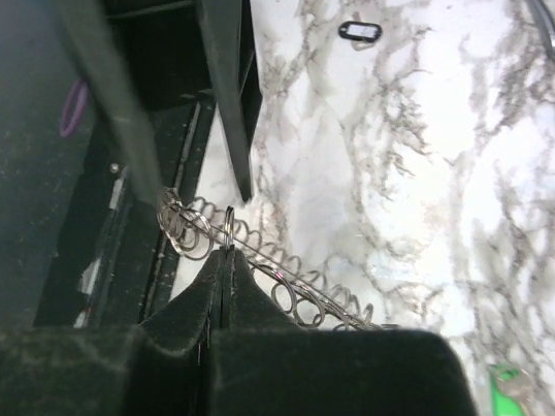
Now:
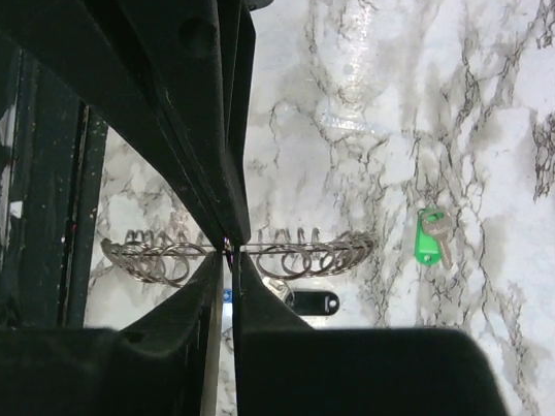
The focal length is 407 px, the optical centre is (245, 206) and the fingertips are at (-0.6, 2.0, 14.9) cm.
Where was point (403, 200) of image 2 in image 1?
[469, 355]
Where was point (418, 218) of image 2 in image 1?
[490, 375]
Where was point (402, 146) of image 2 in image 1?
[458, 296]
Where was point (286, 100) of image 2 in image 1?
[337, 254]
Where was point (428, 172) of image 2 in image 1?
[491, 324]
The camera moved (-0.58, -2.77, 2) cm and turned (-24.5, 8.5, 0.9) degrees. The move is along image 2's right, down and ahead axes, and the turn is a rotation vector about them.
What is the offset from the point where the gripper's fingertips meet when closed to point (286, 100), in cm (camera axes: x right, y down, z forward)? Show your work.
Match in image 1: (337, 254)
Lens distortion: small
Corrected for the turn = (337, 254) rotated by (24.5, -8.5, -0.9) degrees = (276, 75)
Parallax in y = 75 − 100 = -25 px
Pixels from centre = 75 − 206 = -131 px
Depth = (focal length × move down − pixels from centre × move ahead) ÷ parallax = (407 × (-2.77) − (-131) × 2) ÷ (-25) = (-1127.39 − (-262)) ÷ (-25) = -865.39 ÷ (-25) = 34.6 cm
Right of the camera = (x − centre x) × depth ÷ focal length = (286 − 245) × 34.6 ÷ 407 = 3.5 cm
Down from the camera = (y − centre y) × depth ÷ focal length = (100 − 206) × 34.6 ÷ 407 = -9.0 cm
From the fingertips = (right, down, depth) − fingertips = (3.5, -9.0, 34.6) − (-0.6, 2.0, 14.9) = (4.1, -11.0, 19.7) cm
Between the fingers? no
